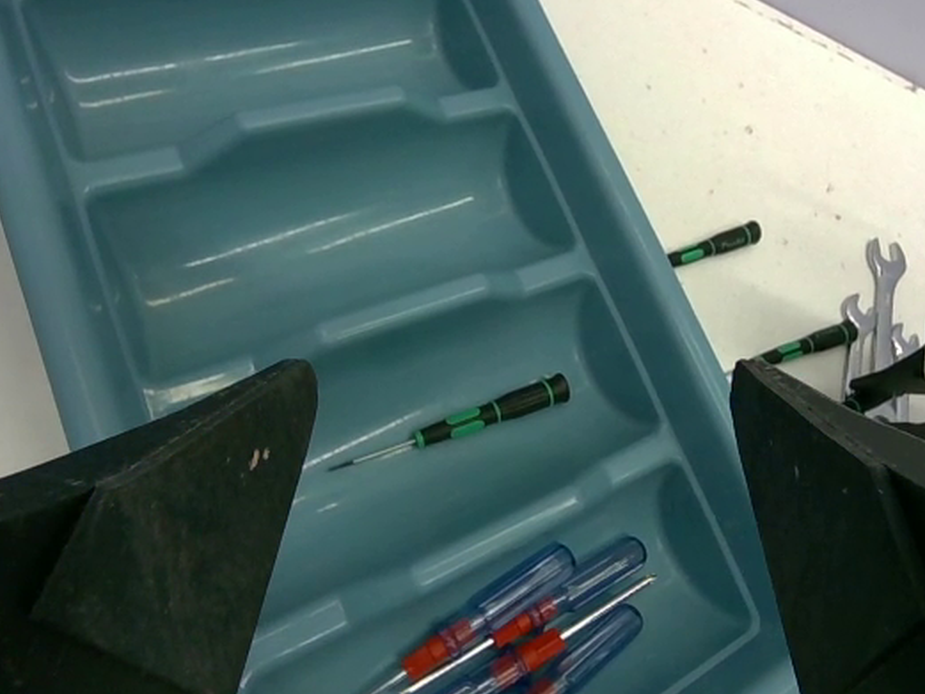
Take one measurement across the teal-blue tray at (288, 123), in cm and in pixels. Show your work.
Actual size ~ 29.4 cm
Opposite edges: (56, 402), (649, 225)
Size in the image = sqrt((649 - 56)**2 + (402 - 225)**2) = 619 px
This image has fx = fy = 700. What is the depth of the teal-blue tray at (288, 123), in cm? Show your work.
Depth = focal length * actual size / size in the image = 700 * 29.4 / 619 = 33.2 cm
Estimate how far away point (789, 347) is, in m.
0.52
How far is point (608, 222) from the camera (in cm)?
40.7
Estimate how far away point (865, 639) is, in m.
0.09
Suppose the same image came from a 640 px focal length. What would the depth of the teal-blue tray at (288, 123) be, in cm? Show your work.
Depth = focal length * actual size / size in the image = 640 * 29.4 / 619 = 30.4 cm
